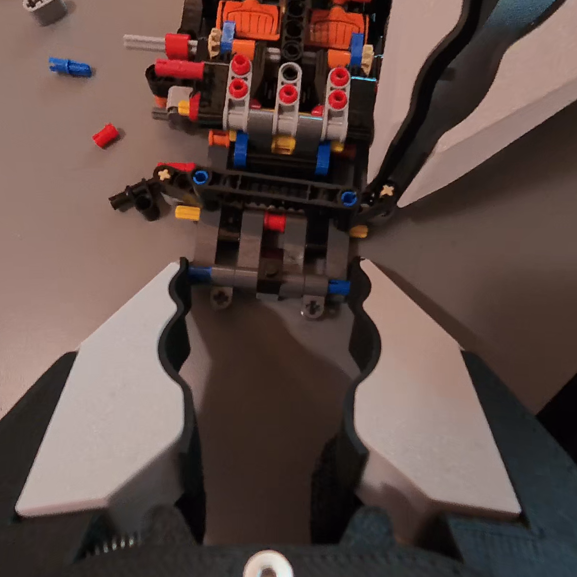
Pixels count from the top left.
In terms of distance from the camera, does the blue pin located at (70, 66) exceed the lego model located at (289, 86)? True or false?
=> true
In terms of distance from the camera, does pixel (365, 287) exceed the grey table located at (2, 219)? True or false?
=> false
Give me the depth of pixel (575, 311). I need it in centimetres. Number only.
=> 15
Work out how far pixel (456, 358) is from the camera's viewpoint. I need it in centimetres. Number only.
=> 9
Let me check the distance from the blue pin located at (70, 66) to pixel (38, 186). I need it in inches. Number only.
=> 2
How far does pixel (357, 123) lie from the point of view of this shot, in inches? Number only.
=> 5
